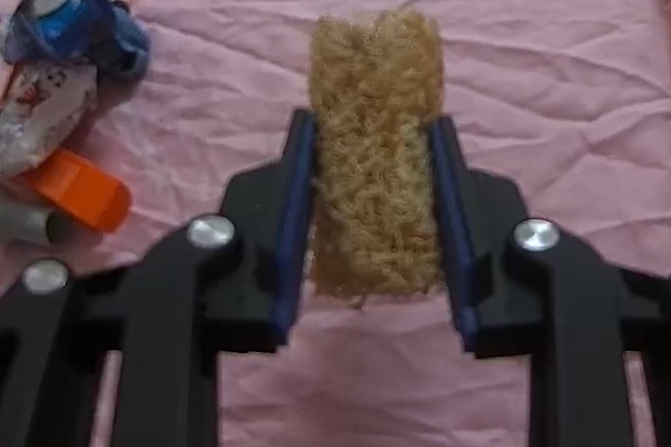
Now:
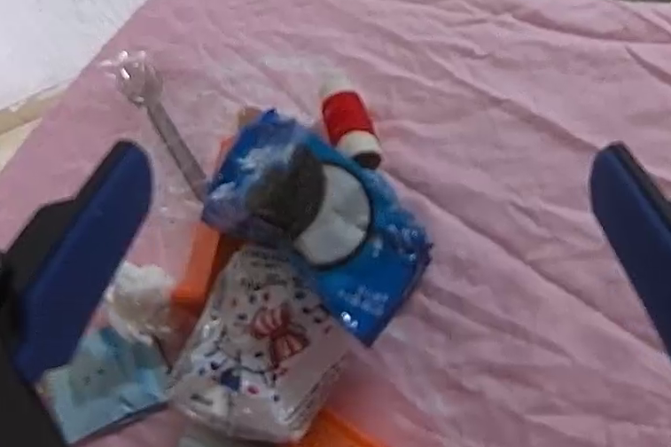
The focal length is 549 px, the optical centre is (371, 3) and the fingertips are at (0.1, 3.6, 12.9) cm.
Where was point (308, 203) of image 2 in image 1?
out of view
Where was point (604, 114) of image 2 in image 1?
out of view
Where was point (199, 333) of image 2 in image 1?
out of view
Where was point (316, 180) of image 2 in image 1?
out of view
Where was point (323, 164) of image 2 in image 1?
out of view
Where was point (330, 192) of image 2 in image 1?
out of view
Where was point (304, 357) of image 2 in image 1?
[45, 106]
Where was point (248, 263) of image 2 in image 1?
[26, 72]
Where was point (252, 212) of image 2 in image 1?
[15, 15]
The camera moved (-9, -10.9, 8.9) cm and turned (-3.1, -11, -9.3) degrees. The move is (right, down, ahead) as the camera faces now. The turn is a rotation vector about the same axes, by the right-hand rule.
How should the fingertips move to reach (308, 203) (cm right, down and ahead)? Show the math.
Match in image 1: out of view, so can't triangulate
Estimated depth ≈ 16.6 cm
Right of the camera ≈ -2.0 cm
Down from the camera ≈ 6.4 cm
From the fingertips = (right, down, depth) - fingertips = (-2.0, 6.4, 16.6) - (0.1, 3.6, 12.9) = (-2.1, 2.8, 3.7) cm
Between the fingers? no
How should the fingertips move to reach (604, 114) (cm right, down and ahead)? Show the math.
Match in image 1: out of view, so can't triangulate
Estimated depth ≈ 23.6 cm
Right of the camera ≈ 10.9 cm
Down from the camera ≈ 5.2 cm
From the fingertips = (right, down, depth) - fingertips = (10.9, 5.2, 23.6) - (0.1, 3.6, 12.9) = (10.8, 1.6, 10.7) cm
Between the fingers? no
